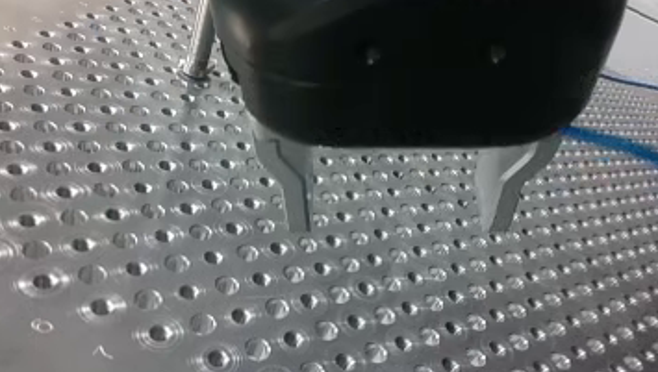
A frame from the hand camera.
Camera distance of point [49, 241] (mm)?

198

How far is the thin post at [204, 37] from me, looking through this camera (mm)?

312

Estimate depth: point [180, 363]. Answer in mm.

178

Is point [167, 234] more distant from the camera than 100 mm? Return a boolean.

true

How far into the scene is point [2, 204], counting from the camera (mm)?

204

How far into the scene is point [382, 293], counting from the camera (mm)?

234

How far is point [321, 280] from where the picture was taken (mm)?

228

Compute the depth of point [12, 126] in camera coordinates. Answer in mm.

238

